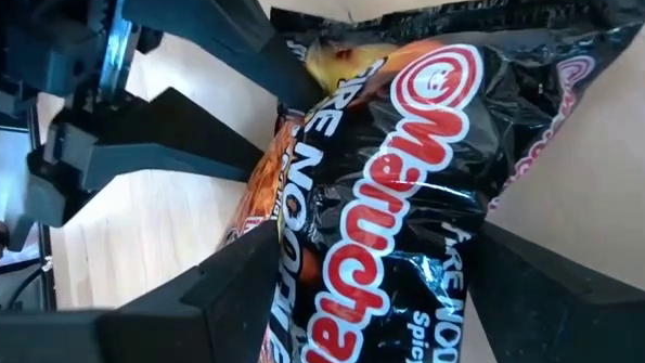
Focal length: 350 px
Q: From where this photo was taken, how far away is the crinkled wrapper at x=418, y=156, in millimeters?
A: Roughly 81 millimeters
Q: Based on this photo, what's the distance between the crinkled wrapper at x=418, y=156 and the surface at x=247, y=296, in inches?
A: Roughly 1.9 inches
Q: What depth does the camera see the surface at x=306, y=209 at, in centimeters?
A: Roughly 9.1 centimeters
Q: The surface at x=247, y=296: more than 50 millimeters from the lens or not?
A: Yep
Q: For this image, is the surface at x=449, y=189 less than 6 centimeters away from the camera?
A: Nope
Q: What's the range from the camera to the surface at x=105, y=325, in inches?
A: Roughly 1.4 inches
